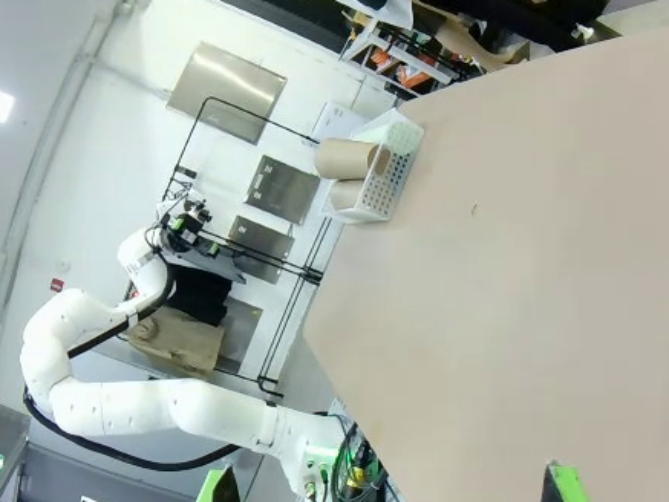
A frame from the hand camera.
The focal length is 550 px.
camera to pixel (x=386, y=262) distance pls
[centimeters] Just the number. 95.6
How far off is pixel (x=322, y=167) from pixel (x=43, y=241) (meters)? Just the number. 3.823
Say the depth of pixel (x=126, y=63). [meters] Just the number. 4.087
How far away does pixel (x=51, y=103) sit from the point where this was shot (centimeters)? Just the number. 354.3
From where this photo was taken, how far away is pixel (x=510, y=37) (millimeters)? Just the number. 3034
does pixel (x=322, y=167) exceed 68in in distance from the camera No
